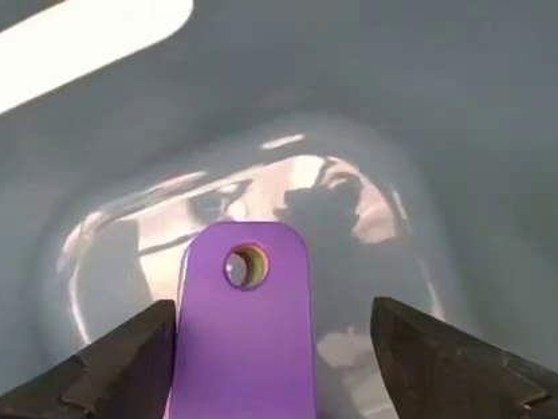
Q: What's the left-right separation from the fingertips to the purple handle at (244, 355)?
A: left 0.008 m
